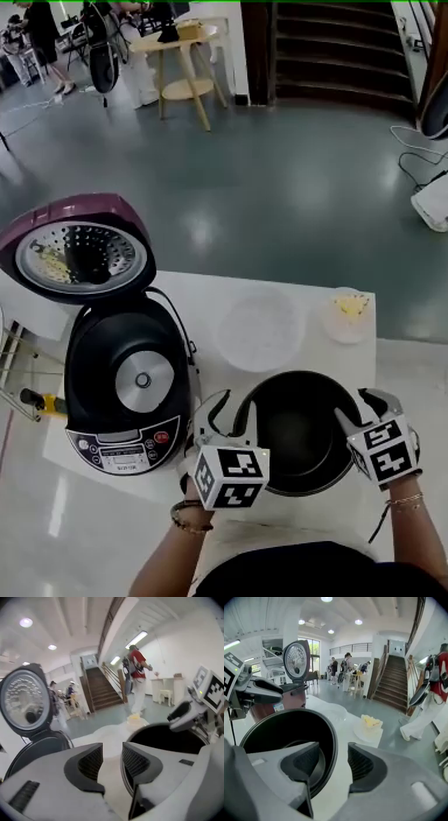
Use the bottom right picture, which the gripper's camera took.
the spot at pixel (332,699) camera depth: 2.2m.
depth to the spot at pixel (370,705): 1.8m.
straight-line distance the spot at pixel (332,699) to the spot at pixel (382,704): 1.6m.
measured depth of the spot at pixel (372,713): 1.5m.
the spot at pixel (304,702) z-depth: 0.4m.
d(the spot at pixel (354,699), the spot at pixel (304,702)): 1.9m.
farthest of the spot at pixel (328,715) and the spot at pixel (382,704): The spot at pixel (382,704).
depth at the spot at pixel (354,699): 2.1m.
